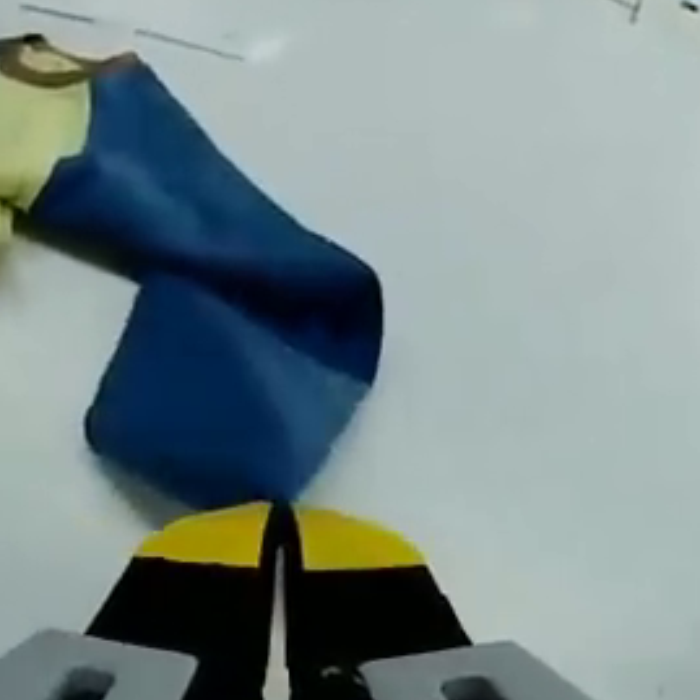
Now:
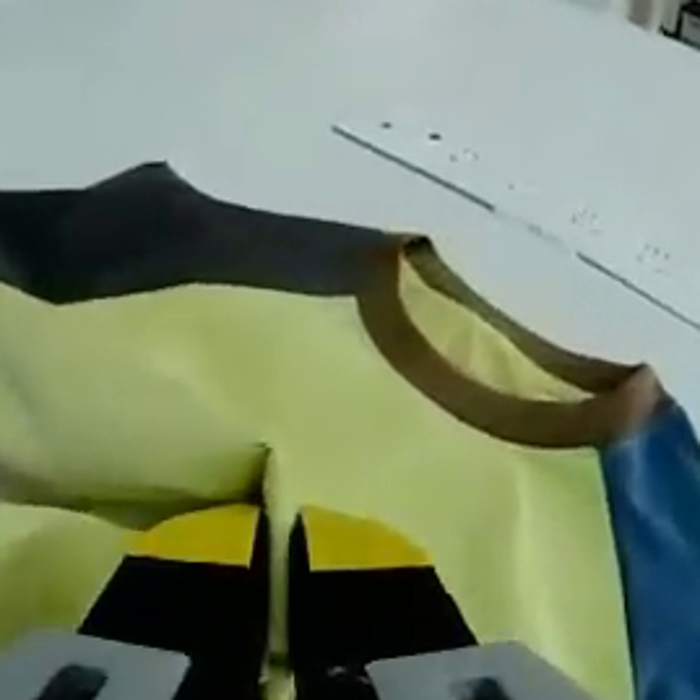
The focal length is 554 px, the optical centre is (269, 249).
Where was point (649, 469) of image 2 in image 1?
[133, 87]
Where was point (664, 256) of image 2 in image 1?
[204, 26]
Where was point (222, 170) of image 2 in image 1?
out of view
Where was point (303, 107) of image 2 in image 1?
out of view
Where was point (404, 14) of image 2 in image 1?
out of view
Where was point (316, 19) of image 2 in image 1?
out of view
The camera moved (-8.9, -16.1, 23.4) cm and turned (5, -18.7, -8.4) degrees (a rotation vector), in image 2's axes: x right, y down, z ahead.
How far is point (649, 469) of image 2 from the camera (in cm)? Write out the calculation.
Same point in image 1: (133, 87)
Lens distortion: too large to triangulate
Depth ~ 14.8 cm
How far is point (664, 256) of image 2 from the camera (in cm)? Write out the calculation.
Same point in image 1: (204, 26)
Lens distortion: too large to triangulate
Depth ~ 24.3 cm
